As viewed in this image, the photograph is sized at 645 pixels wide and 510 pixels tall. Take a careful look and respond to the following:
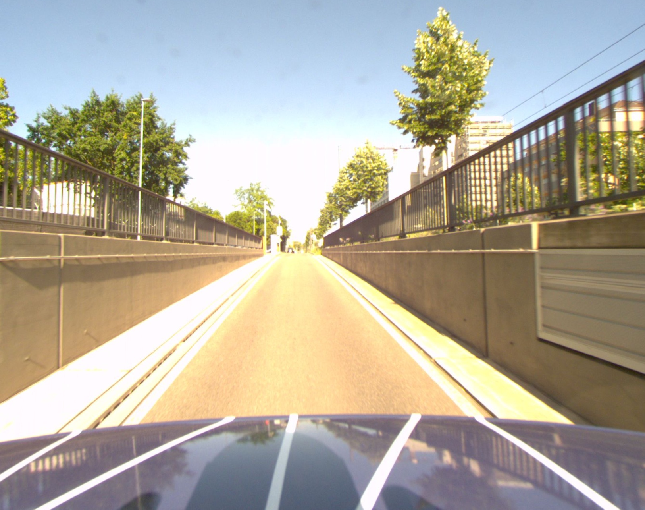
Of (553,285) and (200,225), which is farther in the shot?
(200,225)

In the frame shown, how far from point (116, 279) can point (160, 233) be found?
255cm

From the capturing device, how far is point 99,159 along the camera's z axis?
1374 inches

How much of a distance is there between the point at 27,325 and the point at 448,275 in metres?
5.08

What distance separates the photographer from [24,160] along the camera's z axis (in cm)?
359

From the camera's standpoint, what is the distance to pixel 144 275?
6280 millimetres

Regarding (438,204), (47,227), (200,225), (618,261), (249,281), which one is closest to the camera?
(618,261)

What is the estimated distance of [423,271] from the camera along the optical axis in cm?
629

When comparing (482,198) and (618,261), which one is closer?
(618,261)

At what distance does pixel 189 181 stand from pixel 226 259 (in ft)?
98.7

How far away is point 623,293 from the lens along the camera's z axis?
2.54m

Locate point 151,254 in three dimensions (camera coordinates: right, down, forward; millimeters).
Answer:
(-3241, -13, 6561)

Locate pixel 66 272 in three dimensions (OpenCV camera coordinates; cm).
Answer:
(-302, 21, 402)

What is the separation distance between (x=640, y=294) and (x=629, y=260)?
248 millimetres

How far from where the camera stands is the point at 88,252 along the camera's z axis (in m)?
4.50

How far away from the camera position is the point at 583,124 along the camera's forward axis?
51.2 metres

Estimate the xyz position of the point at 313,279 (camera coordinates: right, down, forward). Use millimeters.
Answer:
(-371, 850, 12899)

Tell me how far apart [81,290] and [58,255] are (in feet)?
2.05

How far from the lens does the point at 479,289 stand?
4.36 metres

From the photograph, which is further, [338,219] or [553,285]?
[338,219]

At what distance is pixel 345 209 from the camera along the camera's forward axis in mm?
29510

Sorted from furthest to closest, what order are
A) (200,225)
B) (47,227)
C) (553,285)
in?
(200,225), (47,227), (553,285)

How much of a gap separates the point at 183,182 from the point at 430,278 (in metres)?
39.6
